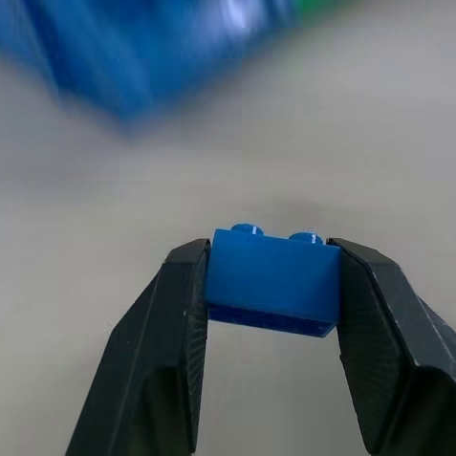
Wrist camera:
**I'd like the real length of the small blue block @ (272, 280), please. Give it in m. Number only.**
0.031

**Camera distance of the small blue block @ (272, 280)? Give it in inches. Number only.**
3.5

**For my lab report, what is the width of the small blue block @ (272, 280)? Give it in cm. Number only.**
2.2

